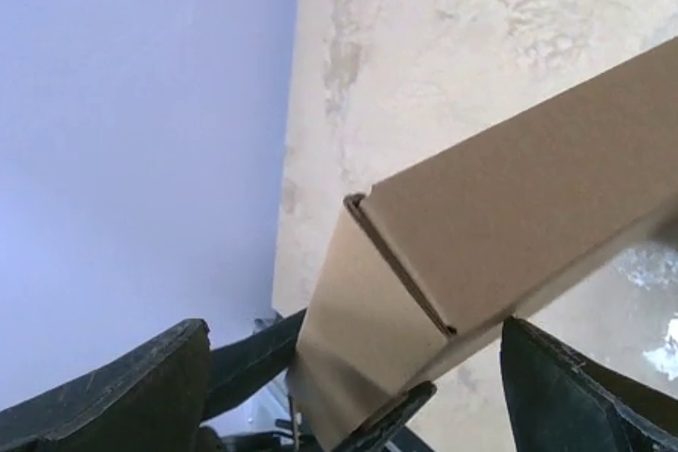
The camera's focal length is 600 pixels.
Operator: Is the plain brown corrugated-cardboard paper box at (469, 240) less than 3 cm from where the fingers end?
A: Yes
B: No
Robot: B
